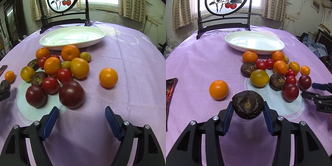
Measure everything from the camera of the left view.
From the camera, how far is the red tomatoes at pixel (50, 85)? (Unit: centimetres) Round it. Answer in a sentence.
The distance between the lens and the red tomatoes at pixel (50, 85) is 13 centimetres.
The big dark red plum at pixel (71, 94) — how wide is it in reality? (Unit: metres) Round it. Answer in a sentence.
A grasp on the big dark red plum at pixel (71, 94) requires a jaw opening of about 0.04 metres.
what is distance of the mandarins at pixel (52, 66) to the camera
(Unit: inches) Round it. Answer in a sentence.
The distance between the lens and the mandarins at pixel (52, 66) is 6 inches.
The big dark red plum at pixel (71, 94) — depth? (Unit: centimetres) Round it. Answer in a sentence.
From where the picture was taken, the big dark red plum at pixel (71, 94) is about 10 centimetres away.
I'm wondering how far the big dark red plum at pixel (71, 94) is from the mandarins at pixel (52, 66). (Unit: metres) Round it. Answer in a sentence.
The estimated distance from the big dark red plum at pixel (71, 94) to the mandarins at pixel (52, 66) is 0.08 metres.
